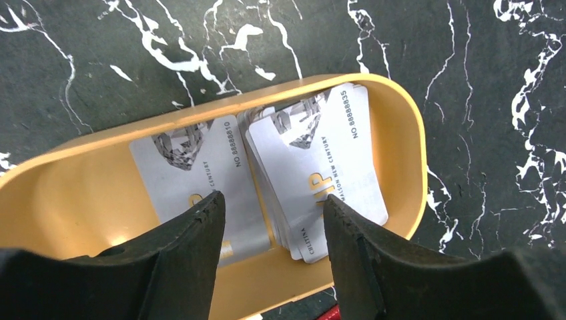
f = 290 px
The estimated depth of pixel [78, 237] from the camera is 144mm.
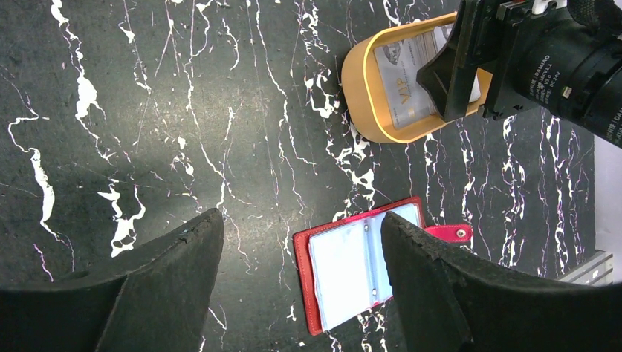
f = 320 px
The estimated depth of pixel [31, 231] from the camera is 206mm.
